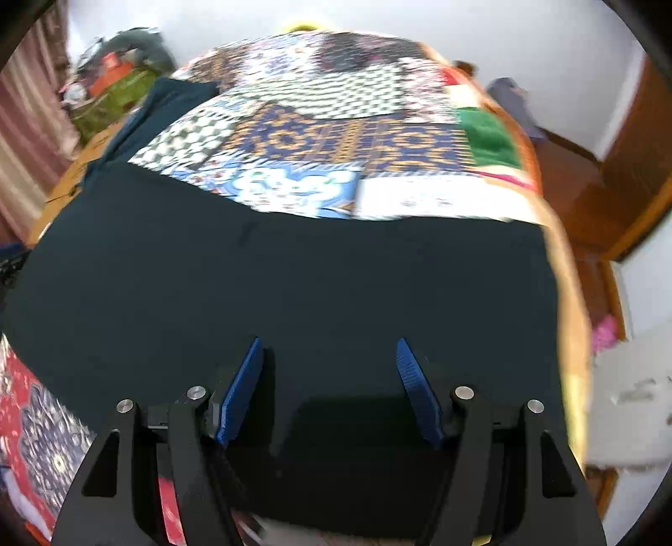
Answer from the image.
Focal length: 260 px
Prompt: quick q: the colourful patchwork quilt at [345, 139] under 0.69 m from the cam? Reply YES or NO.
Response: YES

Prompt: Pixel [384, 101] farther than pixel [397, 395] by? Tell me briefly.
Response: 0.206 m.

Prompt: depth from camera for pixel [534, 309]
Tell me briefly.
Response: 0.117 m from the camera.

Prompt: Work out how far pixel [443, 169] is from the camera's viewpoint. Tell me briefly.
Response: Roughly 0.213 m.

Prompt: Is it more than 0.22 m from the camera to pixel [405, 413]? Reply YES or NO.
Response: NO

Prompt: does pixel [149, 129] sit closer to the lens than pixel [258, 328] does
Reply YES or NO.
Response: NO

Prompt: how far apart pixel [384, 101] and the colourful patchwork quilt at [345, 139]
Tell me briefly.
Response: It comes to 0.122 m.

